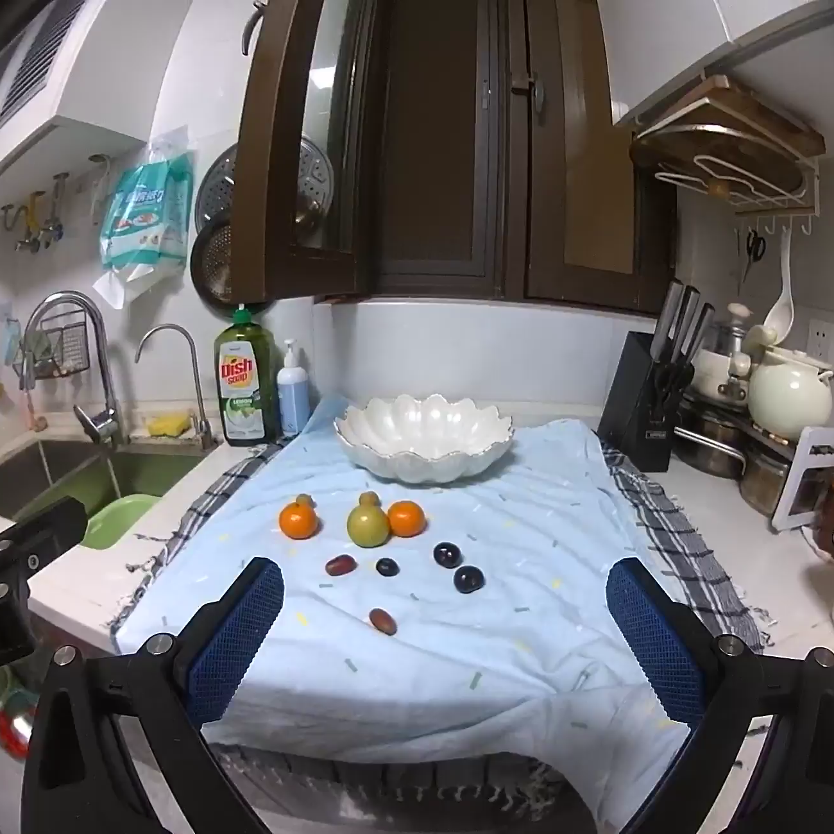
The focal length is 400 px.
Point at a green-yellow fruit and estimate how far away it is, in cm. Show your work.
Position in the image: (366, 522)
Opposite edges: (368, 504), (368, 547)
Apparent span = 547 - 504 = 43 px
True span ~ 4.8 cm
Depth = focal length * true span / apparent span = 400 * 4.8 / 43 = 44.7 cm
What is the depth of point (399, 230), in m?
0.789
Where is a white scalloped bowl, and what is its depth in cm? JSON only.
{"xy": [405, 438], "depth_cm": 71.0}
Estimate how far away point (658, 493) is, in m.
0.555
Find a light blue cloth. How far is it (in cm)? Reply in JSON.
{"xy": [523, 664], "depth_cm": 27.2}
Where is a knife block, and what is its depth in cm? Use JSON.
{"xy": [630, 426], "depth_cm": 63.1}
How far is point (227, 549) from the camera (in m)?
0.394
